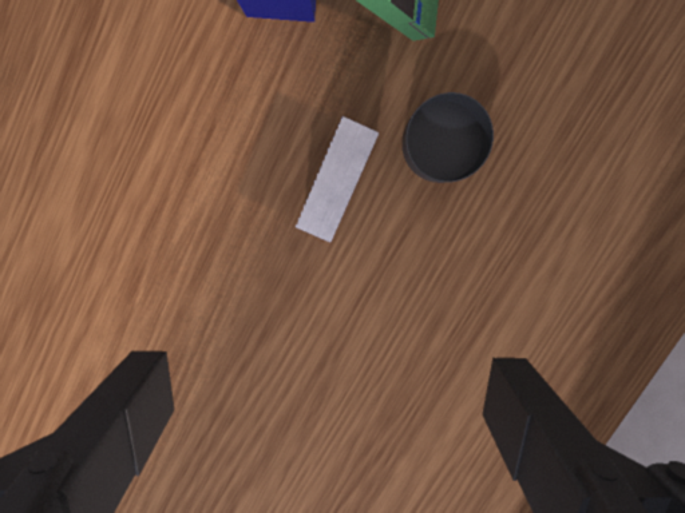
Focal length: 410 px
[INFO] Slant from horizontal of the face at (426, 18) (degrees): 53 degrees
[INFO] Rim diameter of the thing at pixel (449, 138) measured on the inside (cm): 6.7cm
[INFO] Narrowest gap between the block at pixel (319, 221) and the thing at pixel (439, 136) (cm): 2.3cm
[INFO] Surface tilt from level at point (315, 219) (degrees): 0 degrees
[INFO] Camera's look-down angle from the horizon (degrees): 81 degrees
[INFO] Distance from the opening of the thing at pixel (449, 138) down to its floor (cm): 2.5cm
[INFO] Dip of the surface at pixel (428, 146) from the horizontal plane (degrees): 0 degrees
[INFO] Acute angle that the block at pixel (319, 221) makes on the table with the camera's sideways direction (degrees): 66 degrees
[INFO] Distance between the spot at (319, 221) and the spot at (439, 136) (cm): 12.9cm
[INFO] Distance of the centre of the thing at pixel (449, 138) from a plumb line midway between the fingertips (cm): 12.9cm
